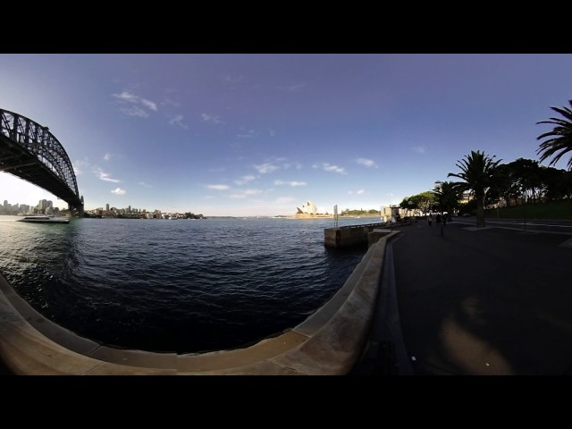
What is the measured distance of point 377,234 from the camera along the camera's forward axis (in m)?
22.5

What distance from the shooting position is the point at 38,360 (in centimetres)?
254

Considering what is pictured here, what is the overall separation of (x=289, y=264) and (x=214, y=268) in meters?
5.96

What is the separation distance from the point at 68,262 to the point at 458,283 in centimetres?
2721

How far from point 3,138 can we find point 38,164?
1665 centimetres

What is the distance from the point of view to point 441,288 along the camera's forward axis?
5.50m

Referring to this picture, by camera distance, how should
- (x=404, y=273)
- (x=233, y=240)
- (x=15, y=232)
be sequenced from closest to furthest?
(x=404, y=273) → (x=233, y=240) → (x=15, y=232)

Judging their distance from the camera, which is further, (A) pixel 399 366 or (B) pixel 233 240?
(B) pixel 233 240

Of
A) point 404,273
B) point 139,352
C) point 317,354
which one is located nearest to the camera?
point 317,354

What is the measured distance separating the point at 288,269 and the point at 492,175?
25239 millimetres

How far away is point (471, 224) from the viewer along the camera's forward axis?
3300 centimetres

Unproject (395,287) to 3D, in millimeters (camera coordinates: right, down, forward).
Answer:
(2856, 1900, 5750)

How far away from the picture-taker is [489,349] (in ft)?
9.34

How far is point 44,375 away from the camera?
2.24 metres

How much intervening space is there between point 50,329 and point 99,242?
37338 millimetres

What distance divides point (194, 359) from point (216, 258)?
62.9 ft

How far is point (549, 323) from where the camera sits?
3510 mm

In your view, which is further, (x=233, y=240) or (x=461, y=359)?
(x=233, y=240)

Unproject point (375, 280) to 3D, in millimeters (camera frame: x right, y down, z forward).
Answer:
(2209, 1616, 5422)

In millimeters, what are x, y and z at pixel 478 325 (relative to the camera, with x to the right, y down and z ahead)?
(3106, 1794, 3555)

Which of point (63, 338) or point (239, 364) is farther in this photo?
point (63, 338)

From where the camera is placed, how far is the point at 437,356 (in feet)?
9.09

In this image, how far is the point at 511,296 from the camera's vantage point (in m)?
4.76
